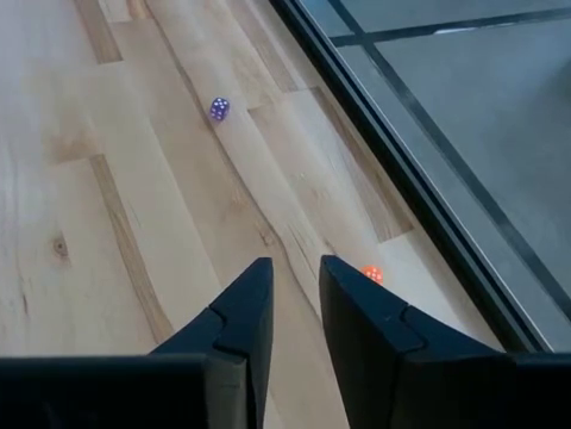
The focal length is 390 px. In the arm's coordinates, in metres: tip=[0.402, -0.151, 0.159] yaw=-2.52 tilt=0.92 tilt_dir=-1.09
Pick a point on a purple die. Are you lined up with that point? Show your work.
Purple die: at (219, 106)
Spot straight below the gripper: (237, 374)
Offset right in the picture ≈ -0.027 m
Offset up in the picture ≈ 0.213 m
Picture right, in the arm's axes = (cos(yaw), sin(yaw)) = (cos(-2.52), sin(-2.52)) = (-0.813, -0.582)
Picture up, in the arm's axes = (-sin(yaw), cos(yaw)) = (0.582, -0.813)
Move = offset right × picture right + offset up × picture up = -0.027 × (-0.813, -0.582) + 0.213 × (0.582, -0.813) = (0.146, -0.157) m
Target = tip + move = (0.402, -0.151) + (0.146, -0.157) = (0.548, -0.308) m
Distance to move = √(0.146² + (-0.157)²) = 0.214 m
Lined up (within 0.02 m)? 0.214 ≥ 0.02, so no
